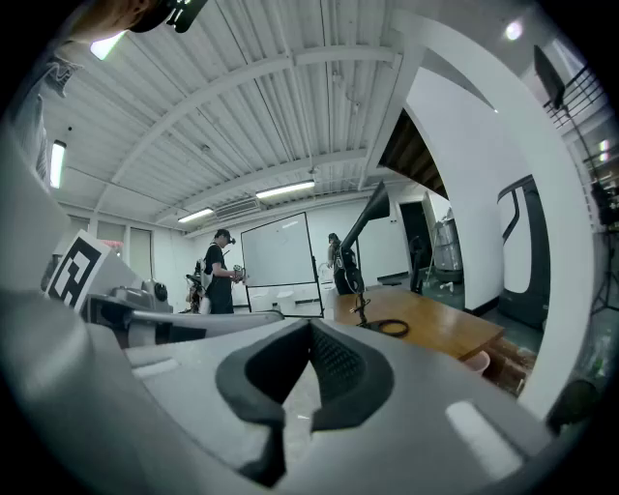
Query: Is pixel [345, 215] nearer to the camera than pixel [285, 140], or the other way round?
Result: Pixel [285, 140].
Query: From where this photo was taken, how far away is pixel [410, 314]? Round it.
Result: 0.6 m.
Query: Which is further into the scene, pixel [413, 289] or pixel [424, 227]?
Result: Pixel [424, 227].
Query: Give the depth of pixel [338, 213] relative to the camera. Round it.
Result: 4.0 m.
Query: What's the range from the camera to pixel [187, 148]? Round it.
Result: 1.5 m.
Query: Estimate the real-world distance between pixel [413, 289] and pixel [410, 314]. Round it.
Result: 0.7 m.
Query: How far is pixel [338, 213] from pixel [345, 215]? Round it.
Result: 0.2 m.
